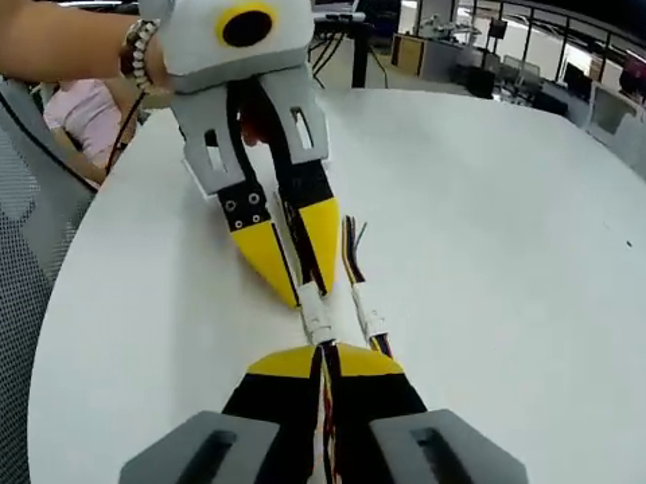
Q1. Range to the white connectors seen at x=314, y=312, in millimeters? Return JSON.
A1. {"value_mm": 143}

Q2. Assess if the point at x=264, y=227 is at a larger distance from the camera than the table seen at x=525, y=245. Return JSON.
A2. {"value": false}

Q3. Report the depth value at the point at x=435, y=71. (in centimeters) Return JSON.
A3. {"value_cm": 366.8}

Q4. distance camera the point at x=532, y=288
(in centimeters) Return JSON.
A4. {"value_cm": 16.8}

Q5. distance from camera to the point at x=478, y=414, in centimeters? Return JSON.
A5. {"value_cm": 11.0}

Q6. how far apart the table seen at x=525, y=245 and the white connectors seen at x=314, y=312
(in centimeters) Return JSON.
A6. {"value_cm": 19.1}

